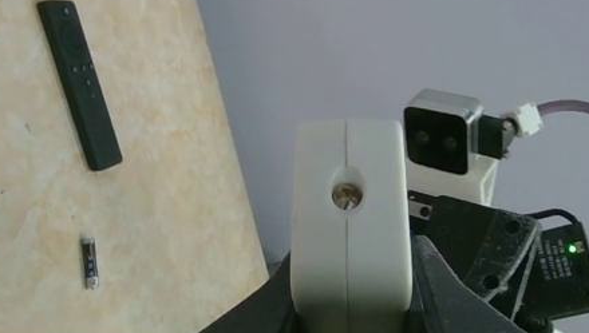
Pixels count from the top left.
- camera-to-spot at pixel (470, 22) distance: 0.766 m
- shallower of the spot at pixel (209, 245) and the spot at pixel (408, 171): the spot at pixel (408, 171)
- the spot at pixel (250, 167) or the spot at pixel (474, 276) farther away: the spot at pixel (250, 167)
- camera range to the spot at pixel (142, 233): 0.599 m
- depth of the spot at pixel (237, 56): 0.867 m
- est. distance the spot at pixel (408, 171) to the spot at pixel (474, 276): 0.090 m
